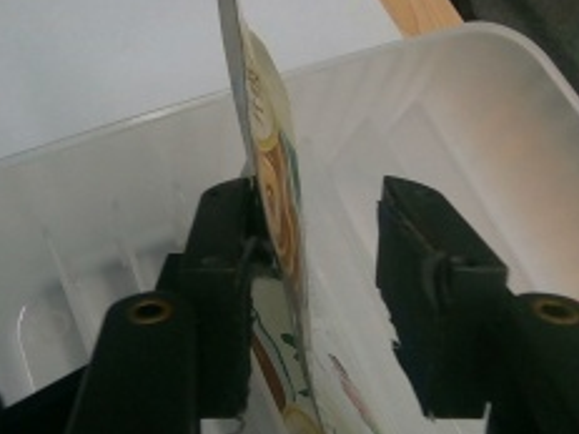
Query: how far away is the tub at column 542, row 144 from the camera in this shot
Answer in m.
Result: 0.219 meters
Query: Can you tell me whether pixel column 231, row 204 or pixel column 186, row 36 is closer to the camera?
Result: pixel column 231, row 204
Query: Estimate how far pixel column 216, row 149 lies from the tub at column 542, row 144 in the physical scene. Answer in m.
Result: 0.129 meters
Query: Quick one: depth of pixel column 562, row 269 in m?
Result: 0.226 meters
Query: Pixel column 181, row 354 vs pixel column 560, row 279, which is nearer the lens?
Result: pixel column 181, row 354
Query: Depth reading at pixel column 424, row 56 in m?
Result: 0.211 meters
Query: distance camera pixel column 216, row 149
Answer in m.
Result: 0.195 meters
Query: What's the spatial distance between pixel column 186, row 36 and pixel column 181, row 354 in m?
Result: 0.255 meters
